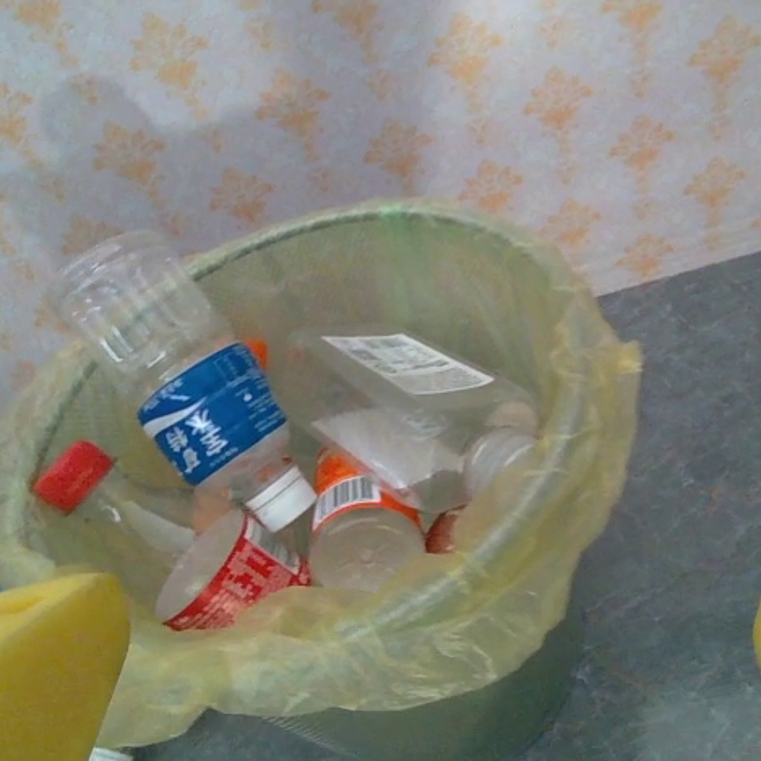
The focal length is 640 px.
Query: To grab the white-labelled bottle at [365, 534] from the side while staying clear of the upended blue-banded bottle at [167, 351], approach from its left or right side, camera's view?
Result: Right.
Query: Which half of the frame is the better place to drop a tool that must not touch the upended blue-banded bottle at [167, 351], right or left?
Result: Right.
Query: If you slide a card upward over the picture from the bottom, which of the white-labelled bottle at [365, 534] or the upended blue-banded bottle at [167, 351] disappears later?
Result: The upended blue-banded bottle.
